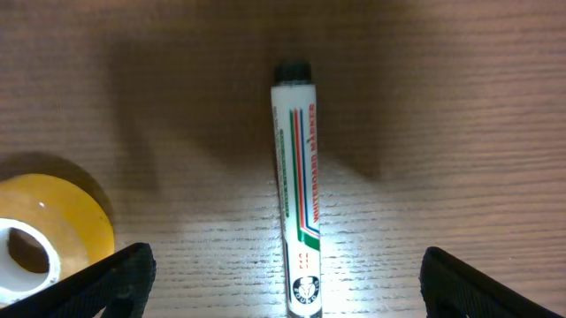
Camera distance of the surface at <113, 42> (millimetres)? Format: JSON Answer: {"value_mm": 104}
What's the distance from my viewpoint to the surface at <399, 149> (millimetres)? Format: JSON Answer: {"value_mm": 121}
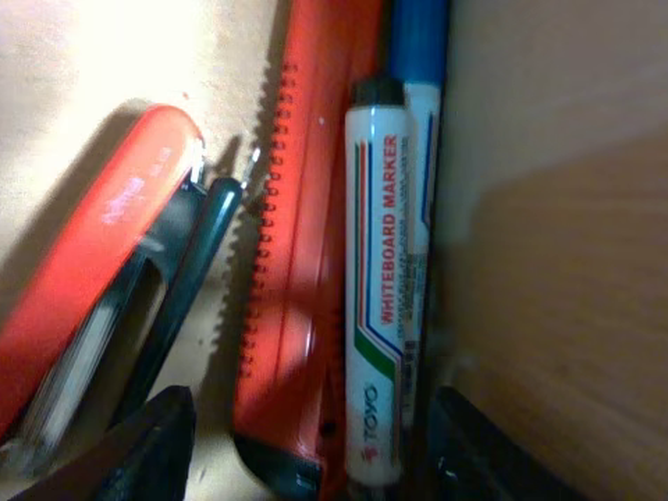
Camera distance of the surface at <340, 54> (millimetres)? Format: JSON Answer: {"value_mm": 118}
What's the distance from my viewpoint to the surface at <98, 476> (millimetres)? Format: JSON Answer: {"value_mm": 57}
